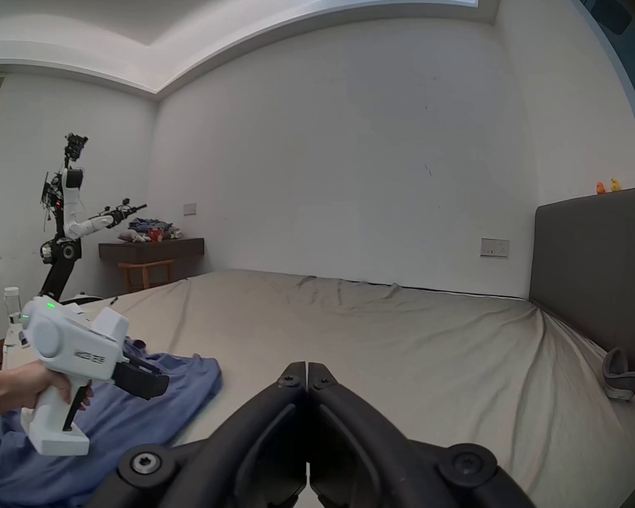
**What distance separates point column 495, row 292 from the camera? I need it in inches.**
Point column 495, row 292 has a depth from the camera of 41 inches.

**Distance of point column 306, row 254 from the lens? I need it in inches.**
From the viewpoint of this photo, point column 306, row 254 is 56 inches away.

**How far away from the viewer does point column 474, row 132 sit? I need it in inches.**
From where the picture was taken, point column 474, row 132 is about 39 inches away.

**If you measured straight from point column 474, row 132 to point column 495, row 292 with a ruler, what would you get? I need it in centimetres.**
Point column 474, row 132 and point column 495, row 292 sit about 88 centimetres from each other.

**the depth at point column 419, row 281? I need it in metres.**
In this image, the depth of point column 419, row 281 is roughly 1.20 metres.

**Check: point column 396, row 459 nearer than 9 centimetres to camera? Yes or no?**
yes

